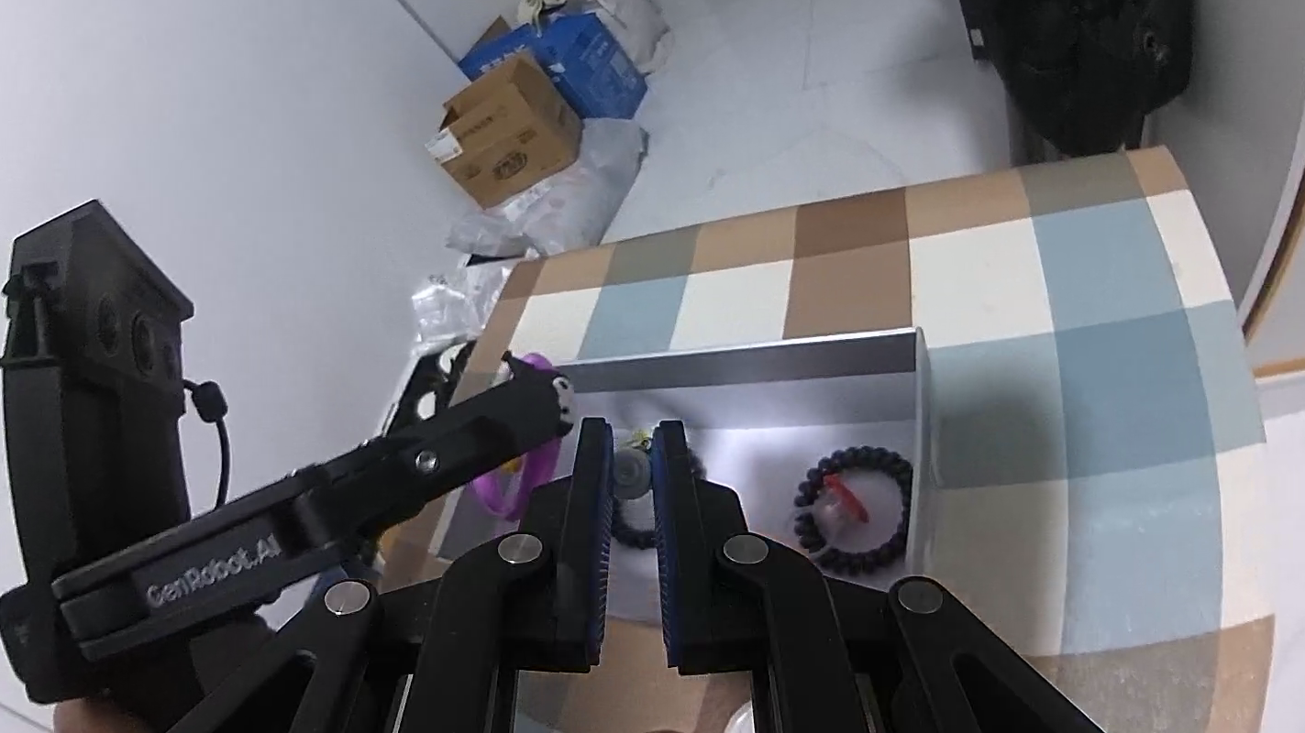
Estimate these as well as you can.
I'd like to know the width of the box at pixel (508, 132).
0.295 meters.
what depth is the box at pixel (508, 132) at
1.114 meters.
